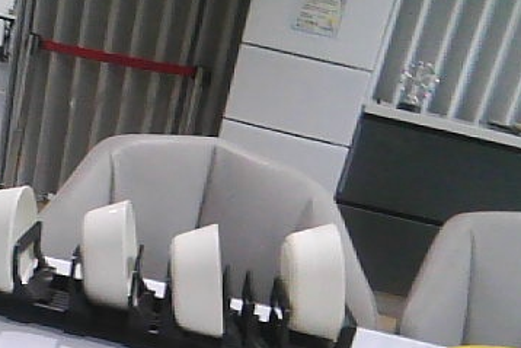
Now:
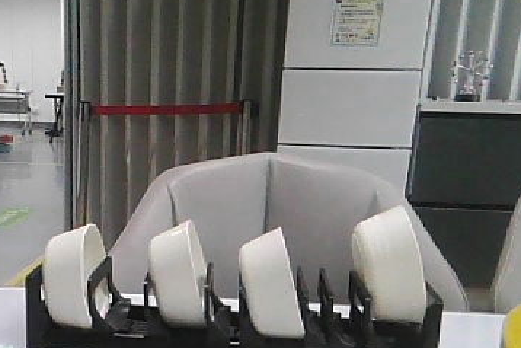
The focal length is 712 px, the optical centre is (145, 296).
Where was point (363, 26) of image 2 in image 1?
[324, 16]
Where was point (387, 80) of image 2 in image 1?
[339, 75]
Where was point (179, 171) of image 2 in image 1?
[123, 139]
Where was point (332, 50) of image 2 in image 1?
[291, 33]
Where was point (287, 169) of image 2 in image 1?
[230, 159]
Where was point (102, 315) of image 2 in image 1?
[24, 281]
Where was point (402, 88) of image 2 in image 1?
[351, 85]
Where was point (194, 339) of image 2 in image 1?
[114, 322]
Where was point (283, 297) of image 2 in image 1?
[208, 295]
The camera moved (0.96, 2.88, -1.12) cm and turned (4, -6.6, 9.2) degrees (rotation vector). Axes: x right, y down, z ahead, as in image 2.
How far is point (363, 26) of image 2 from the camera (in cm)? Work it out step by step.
Same point in image 1: (324, 16)
Lens distortion: small
With the camera's turn undone = (324, 16) rotated by (-4, 6.6, -9.2) degrees = (364, 32)
Shift in y = 32 − 26 = 6 px, too small to triangulate
Depth by eye ≈ 278.7 cm
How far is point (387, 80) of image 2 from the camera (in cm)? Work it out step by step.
Same point in image 1: (339, 75)
Lens distortion: small
With the camera's turn undone = (339, 75) rotated by (-4, 6.6, -9.2) degrees = (390, 86)
Shift in y = 86 − 80 = 6 px, too small to triangulate
Depth by eye ≈ 281.5 cm
